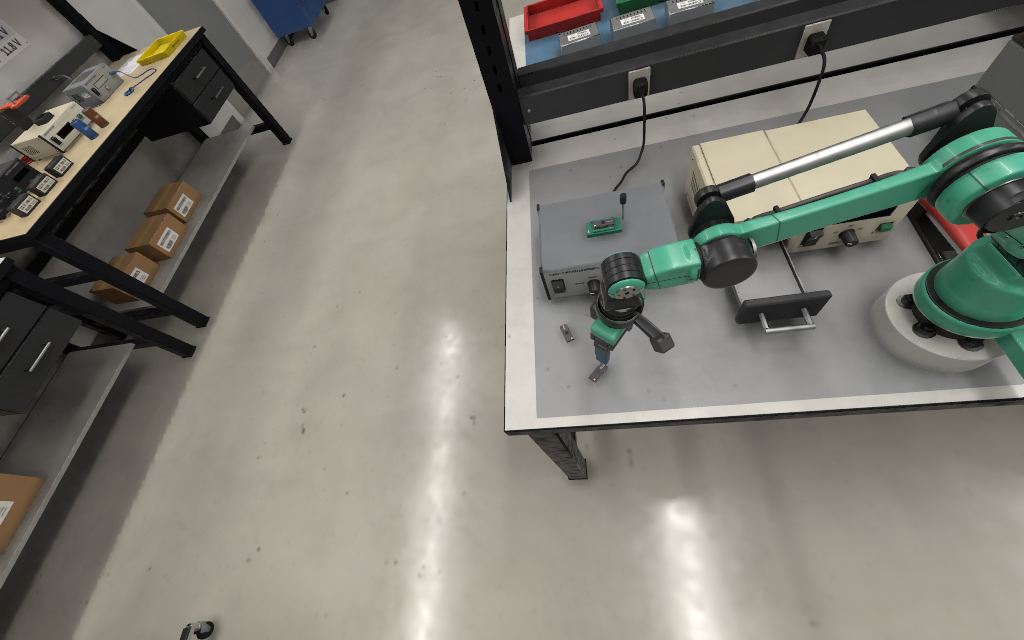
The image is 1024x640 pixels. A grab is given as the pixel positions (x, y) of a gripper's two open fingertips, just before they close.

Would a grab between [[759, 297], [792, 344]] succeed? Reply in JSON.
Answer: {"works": true}

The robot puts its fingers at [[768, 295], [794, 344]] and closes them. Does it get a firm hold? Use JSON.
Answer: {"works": true}

